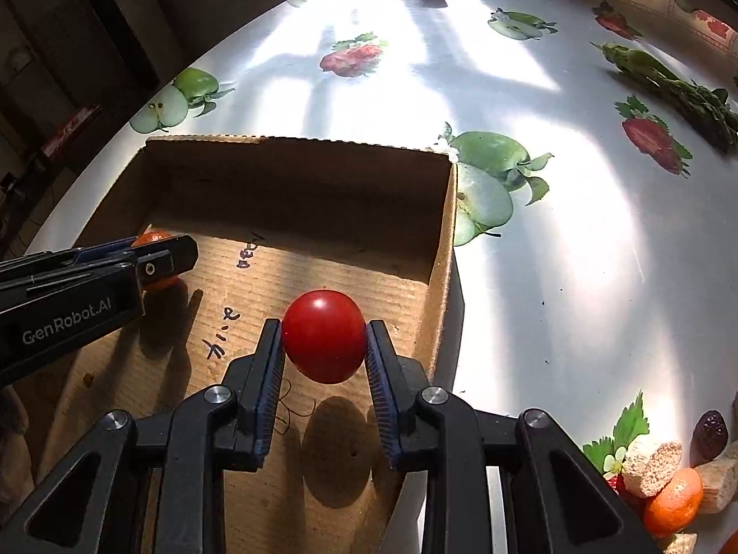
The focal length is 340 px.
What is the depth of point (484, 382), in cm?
12.1
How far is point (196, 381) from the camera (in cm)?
14.6
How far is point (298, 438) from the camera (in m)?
0.124
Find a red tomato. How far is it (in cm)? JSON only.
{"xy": [324, 329], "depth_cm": 10.5}
